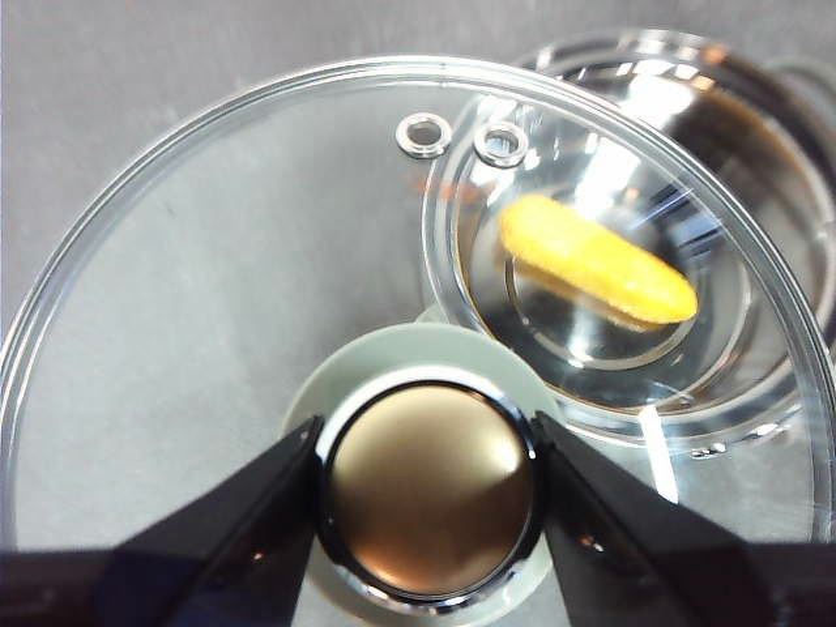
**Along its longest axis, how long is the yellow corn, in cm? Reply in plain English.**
It measures roughly 13.3 centimeters.

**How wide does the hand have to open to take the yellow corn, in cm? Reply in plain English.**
Maybe 4.0 centimeters.

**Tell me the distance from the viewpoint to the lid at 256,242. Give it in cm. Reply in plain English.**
Roughly 48.5 centimeters from the viewpoint.

